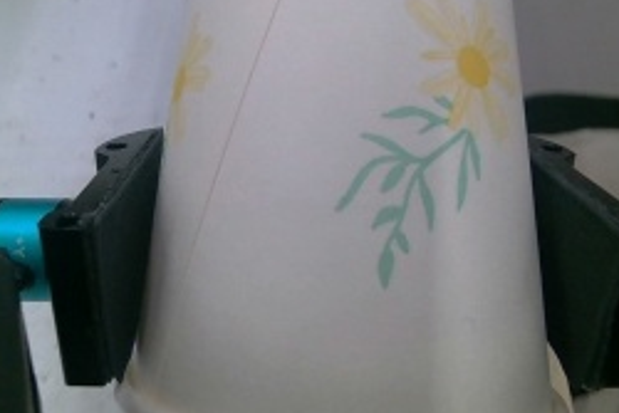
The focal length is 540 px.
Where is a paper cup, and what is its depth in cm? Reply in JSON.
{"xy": [342, 340], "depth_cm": 6.6}
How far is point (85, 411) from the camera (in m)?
0.21
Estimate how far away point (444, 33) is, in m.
0.08
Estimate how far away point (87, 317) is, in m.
0.07
